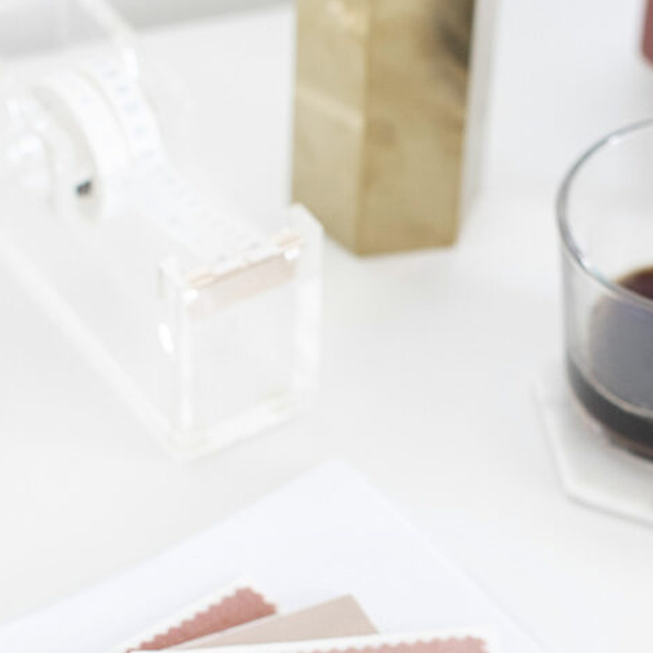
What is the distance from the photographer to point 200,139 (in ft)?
2.65

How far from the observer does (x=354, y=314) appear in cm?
73

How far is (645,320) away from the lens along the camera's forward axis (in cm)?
60

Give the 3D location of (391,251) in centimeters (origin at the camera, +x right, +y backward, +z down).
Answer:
(3, -76, -4)

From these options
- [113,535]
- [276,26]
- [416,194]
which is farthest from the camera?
[276,26]

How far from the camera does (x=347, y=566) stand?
60cm

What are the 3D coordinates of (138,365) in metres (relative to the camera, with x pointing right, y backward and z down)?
(-0.08, -0.69, 0.02)

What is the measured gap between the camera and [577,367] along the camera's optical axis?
65cm

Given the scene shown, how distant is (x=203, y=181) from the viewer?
0.72 metres

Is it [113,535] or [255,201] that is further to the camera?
[255,201]

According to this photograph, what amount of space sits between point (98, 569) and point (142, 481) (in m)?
0.05

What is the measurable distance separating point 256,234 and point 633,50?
0.99 feet

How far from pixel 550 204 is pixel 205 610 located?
31 centimetres

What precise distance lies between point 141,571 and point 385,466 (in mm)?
113

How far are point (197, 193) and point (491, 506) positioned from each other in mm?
192

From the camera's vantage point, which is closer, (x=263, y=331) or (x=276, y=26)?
(x=263, y=331)

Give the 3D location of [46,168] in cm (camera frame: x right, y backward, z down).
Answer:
(-12, -73, -7)

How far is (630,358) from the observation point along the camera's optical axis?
24.5 inches

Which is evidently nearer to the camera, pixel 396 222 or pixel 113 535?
pixel 113 535

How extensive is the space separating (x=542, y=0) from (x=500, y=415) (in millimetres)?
327

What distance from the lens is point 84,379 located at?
690 millimetres

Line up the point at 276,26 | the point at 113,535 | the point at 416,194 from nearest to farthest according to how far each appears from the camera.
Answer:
1. the point at 113,535
2. the point at 416,194
3. the point at 276,26

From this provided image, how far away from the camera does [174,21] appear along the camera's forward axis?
923mm
